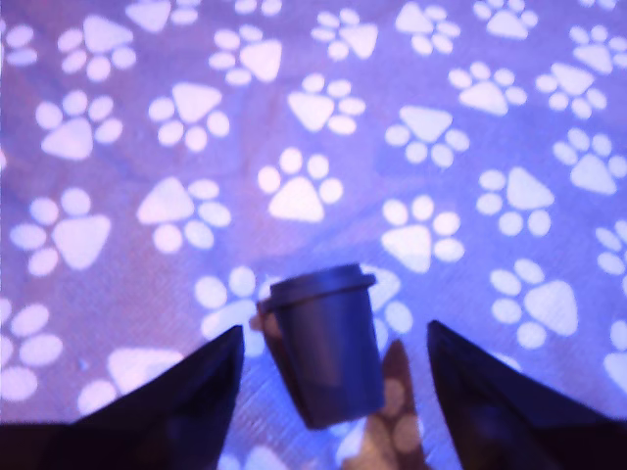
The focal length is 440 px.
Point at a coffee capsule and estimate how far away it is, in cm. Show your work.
Location: (329, 344)
Opposite edges: (312, 273), (353, 419)
Apparent size = √((353 − 312)² + (419 − 273)²) = 152 px
Actual size ≈ 4.1 cm
Distance = focal length × actual size ÷ apparent size = 440 × 4.1 ÷ 152 = 11.9 cm
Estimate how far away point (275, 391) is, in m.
0.139
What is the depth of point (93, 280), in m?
0.147
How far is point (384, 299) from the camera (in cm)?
15.4
